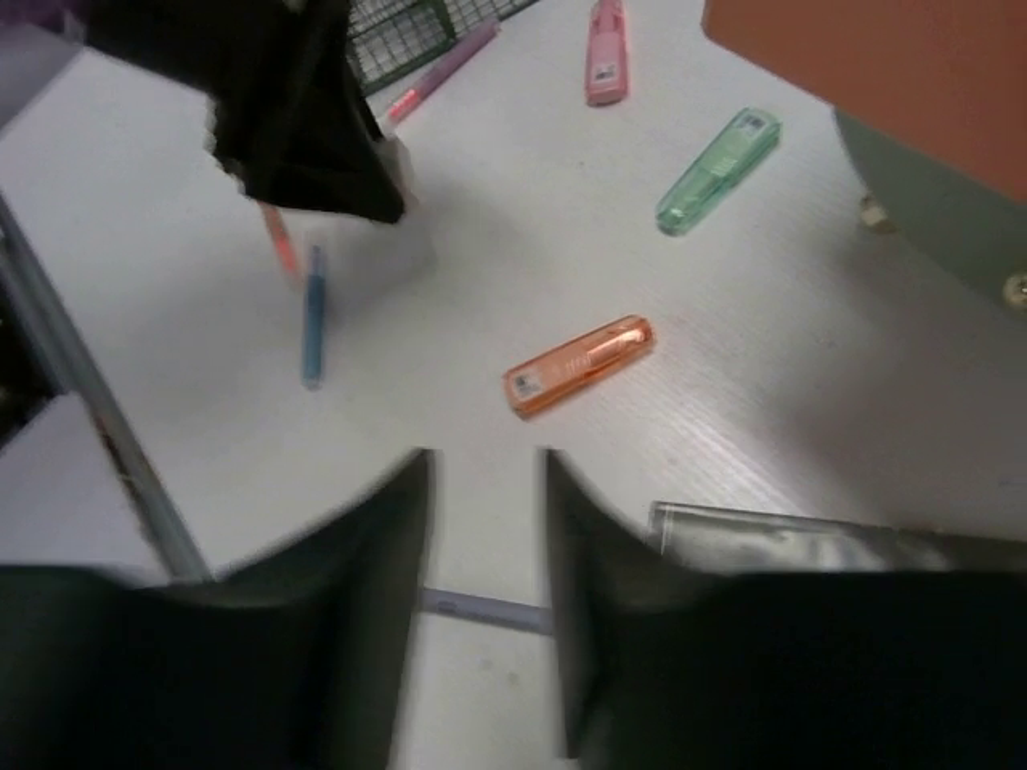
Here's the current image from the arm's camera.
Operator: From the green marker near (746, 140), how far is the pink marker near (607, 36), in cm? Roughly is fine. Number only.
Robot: 13
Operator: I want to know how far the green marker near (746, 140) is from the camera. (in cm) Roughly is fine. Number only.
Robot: 35
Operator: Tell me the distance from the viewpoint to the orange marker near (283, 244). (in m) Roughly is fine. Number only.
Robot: 0.45
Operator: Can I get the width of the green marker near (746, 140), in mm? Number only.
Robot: 26
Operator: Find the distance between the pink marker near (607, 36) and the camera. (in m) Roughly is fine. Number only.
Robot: 0.41
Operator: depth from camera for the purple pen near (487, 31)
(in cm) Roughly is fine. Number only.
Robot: 46
